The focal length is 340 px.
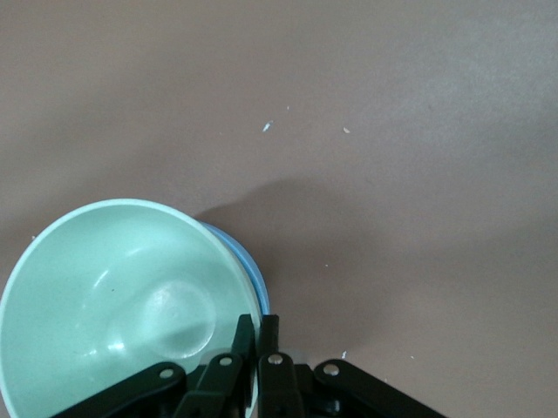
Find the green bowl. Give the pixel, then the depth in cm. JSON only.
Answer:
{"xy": [113, 296], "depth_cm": 20.1}

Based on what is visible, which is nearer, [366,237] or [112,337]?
[112,337]

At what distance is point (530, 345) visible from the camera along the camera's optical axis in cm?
22.4

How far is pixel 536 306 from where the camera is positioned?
0.222 metres

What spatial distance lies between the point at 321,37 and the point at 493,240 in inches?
7.19

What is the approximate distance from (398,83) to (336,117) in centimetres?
4.7

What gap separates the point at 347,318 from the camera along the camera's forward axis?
0.811 ft

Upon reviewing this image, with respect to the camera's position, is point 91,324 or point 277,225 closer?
point 91,324

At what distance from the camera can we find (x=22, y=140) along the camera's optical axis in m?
0.284

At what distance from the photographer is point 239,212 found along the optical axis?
0.254 meters

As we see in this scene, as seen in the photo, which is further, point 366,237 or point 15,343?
point 366,237

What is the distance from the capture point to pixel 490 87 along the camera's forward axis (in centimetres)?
21.8

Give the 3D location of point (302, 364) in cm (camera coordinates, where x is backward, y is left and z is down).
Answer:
(-12.3, -0.8, 5.7)

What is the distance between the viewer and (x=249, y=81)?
24.8cm

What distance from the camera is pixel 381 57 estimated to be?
0.754 feet

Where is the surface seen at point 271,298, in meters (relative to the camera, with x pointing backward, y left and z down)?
(-0.254, 0.007, 0.066)

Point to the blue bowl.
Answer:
(253,274)

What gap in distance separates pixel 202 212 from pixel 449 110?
0.620 feet

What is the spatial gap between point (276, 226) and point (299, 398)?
16.6cm
